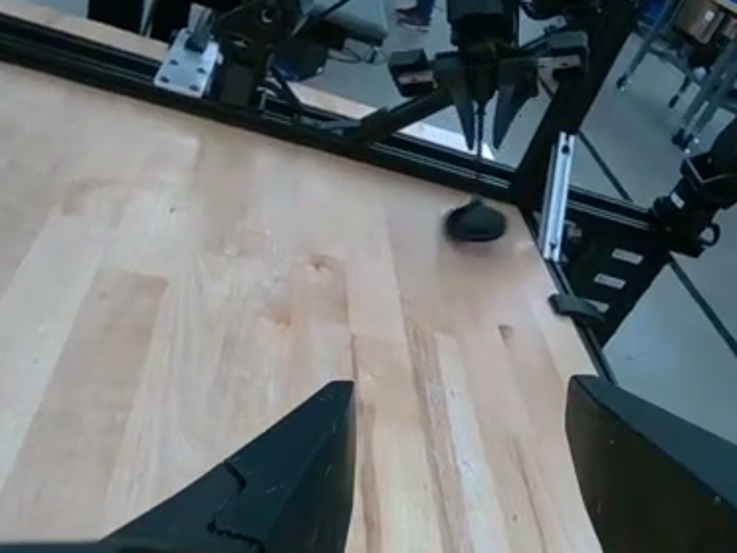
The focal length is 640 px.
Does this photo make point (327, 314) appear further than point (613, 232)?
No

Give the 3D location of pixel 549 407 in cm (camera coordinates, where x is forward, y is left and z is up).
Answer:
(50.5, -14.5, -10.5)

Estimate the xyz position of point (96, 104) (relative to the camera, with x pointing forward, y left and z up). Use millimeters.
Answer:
(650, 270, 171)

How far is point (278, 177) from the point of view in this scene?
2.153 feet

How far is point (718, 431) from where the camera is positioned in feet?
6.926

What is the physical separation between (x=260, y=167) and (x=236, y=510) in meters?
0.617

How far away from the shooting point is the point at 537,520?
408 millimetres

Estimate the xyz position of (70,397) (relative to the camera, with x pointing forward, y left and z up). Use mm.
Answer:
(372, 170, -69)

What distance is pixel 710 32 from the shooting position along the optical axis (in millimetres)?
5003

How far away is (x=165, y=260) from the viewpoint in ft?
1.627

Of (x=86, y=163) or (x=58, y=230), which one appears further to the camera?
(x=86, y=163)

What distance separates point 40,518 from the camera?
312 mm

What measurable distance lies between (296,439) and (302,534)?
0.014 meters

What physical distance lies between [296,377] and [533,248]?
38.1 cm

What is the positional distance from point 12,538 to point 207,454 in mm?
102

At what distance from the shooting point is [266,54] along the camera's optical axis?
0.682 meters

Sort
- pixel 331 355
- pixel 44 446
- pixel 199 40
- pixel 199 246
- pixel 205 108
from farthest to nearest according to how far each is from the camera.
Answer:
pixel 199 40
pixel 205 108
pixel 199 246
pixel 331 355
pixel 44 446

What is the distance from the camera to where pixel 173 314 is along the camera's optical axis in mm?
451

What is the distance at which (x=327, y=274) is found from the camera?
0.548 metres

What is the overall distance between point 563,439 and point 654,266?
47.1cm

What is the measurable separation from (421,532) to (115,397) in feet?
0.644

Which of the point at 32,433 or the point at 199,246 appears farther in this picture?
the point at 199,246

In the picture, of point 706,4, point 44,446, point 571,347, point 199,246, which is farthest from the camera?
point 706,4
